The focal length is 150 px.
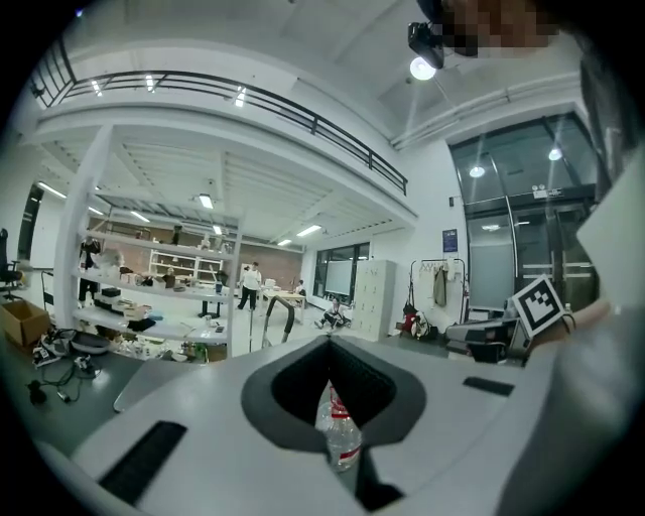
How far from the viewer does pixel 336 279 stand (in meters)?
5.60

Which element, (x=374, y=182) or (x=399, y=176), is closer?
(x=374, y=182)

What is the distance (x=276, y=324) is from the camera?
3.59 m

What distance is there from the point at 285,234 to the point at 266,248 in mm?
1031

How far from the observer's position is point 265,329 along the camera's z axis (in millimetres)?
1157

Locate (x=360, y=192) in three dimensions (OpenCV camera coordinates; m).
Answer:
(0.530, -1.002, 2.137)

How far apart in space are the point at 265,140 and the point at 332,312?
3779 mm

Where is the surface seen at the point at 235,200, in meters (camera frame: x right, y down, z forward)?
(-2.048, -1.377, 3.072)

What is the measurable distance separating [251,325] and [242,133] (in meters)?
2.06

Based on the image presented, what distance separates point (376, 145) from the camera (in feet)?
9.90

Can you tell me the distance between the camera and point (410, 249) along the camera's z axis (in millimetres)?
3129

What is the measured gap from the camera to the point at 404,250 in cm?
325.9

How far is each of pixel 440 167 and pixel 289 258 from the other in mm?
5426

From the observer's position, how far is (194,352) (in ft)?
4.15

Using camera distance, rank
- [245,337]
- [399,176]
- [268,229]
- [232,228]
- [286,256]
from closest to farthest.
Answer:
1. [232,228]
2. [245,337]
3. [399,176]
4. [268,229]
5. [286,256]

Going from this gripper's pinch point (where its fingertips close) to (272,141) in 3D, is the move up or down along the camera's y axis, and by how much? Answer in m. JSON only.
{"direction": "up", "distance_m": 1.415}

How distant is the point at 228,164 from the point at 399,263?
12.700 ft

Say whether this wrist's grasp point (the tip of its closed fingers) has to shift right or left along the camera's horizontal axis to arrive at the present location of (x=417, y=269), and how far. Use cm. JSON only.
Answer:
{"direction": "right", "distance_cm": 183.3}

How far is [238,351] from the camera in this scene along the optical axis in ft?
6.79

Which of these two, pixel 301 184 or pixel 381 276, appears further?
pixel 381 276

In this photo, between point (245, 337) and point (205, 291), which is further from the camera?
point (245, 337)

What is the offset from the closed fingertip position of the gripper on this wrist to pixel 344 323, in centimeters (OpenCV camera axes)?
(52.5, 168.3, 388.7)

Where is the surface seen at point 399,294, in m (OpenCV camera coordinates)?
(1.695, 0.791, 3.213)

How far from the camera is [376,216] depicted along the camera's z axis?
341.4 centimetres

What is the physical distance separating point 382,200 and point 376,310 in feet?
7.49

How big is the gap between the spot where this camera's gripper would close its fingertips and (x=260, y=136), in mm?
2049

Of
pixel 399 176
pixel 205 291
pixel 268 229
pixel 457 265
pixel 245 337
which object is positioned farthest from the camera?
pixel 268 229
